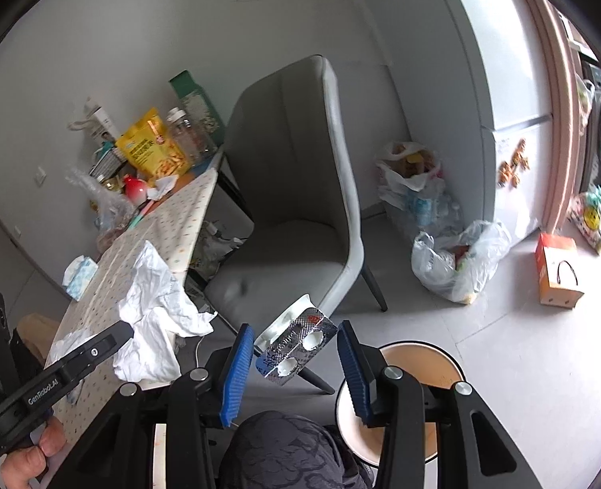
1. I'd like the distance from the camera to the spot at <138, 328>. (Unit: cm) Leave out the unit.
15
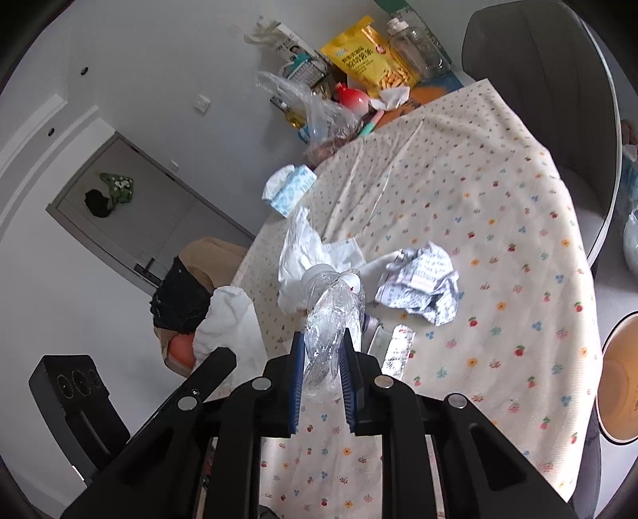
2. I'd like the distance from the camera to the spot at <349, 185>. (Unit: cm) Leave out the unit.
45
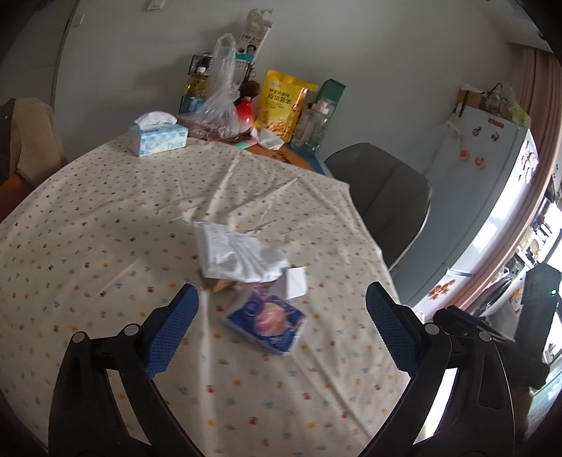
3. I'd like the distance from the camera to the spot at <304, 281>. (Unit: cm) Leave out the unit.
27
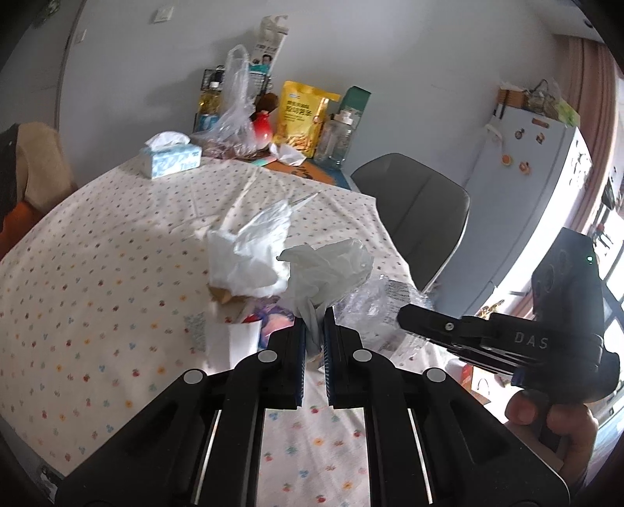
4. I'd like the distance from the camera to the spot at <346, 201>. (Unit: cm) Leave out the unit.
62
